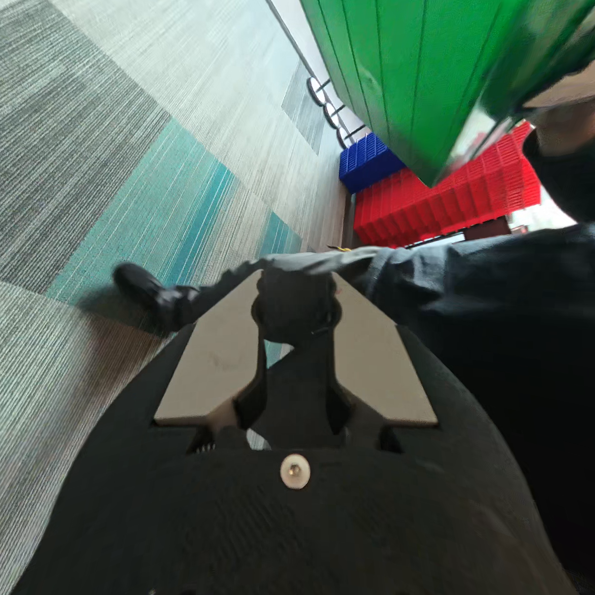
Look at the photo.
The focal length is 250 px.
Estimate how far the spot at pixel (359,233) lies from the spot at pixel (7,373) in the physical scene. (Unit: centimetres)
234 cm
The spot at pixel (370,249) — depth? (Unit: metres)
0.40 m
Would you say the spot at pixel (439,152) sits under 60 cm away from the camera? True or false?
True
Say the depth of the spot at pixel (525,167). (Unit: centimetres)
160 cm
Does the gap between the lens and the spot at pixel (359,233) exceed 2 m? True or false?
True
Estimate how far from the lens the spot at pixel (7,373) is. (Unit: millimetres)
607 mm
